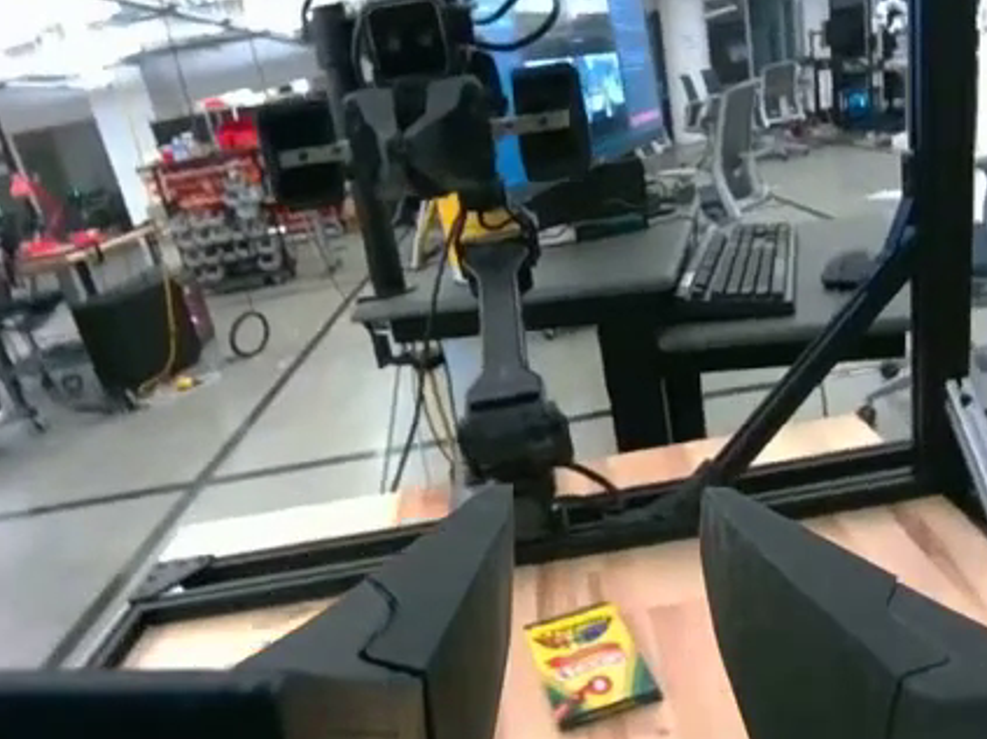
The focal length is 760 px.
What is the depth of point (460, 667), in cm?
7.1
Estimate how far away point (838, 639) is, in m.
0.066
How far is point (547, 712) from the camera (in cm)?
50.6
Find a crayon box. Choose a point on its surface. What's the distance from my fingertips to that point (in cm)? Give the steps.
Where the fingertips would meet: pixel (608, 516), depth ≈ 11.0 cm
Crayon box: pixel (591, 663), depth ≈ 53.0 cm
Forward = object depth - fingertip depth = 53.0 - 11.0 = 42.0 cm
Right of the fingertips ≈ 2.7 cm
Down from the fingertips ≈ 17.7 cm
Total distance = √(forward² + right² + down²) = √(42.0² + 2.7² + 17.7²) = 45.7 cm
